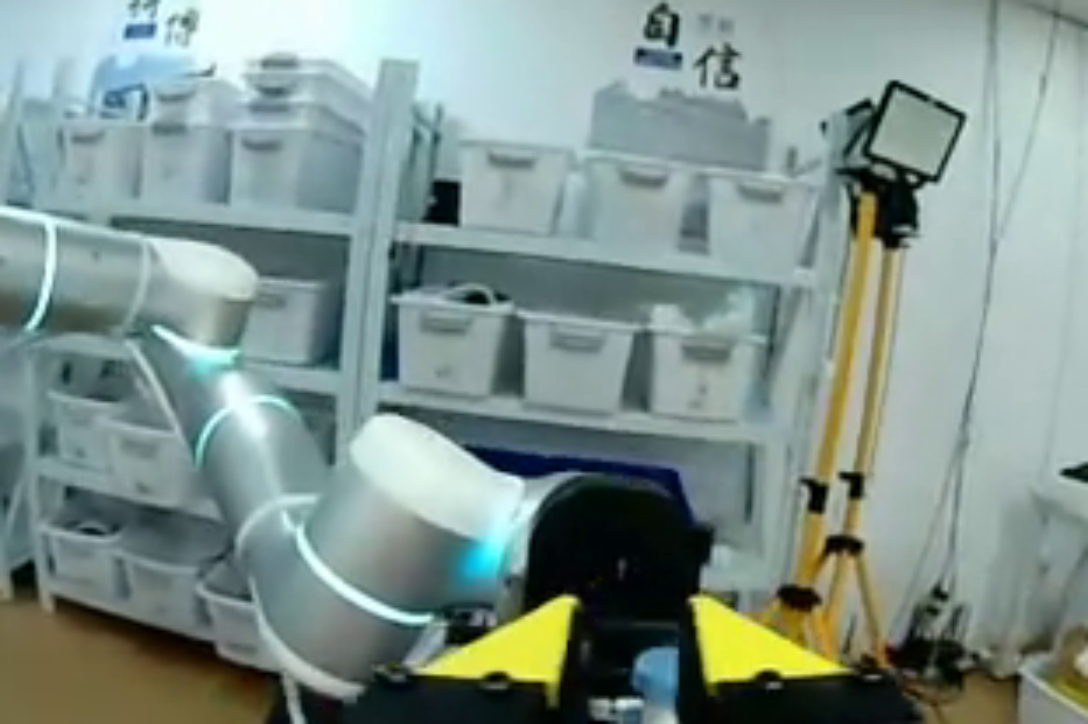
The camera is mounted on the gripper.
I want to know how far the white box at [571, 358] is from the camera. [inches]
Roughly 70.6 inches from the viewpoint.
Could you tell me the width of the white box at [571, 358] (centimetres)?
Maybe 24.8 centimetres.
